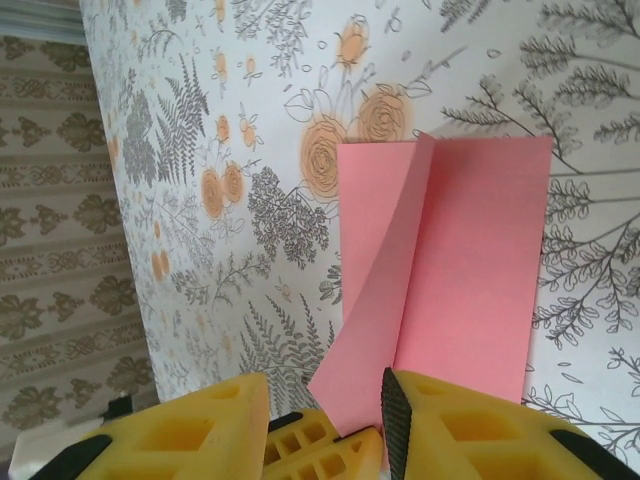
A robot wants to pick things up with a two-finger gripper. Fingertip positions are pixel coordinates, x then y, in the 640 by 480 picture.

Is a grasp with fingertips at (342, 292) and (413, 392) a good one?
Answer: Yes

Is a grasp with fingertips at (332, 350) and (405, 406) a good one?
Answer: Yes

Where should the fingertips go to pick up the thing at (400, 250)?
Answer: [[345, 289], [420, 371]]

